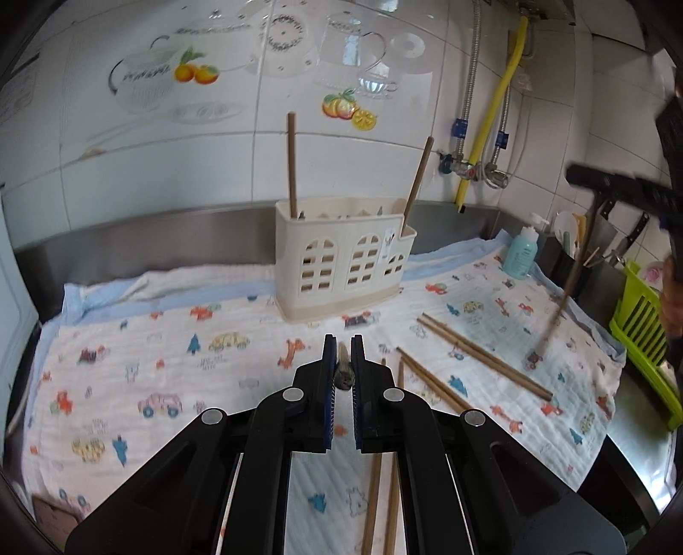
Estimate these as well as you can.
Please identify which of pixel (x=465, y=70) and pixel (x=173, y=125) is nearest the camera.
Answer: Pixel (x=173, y=125).
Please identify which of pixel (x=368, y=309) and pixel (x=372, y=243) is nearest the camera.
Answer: Pixel (x=372, y=243).
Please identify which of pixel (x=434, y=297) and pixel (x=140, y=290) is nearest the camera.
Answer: Pixel (x=140, y=290).
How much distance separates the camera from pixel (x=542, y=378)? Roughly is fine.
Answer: 28 centimeters.
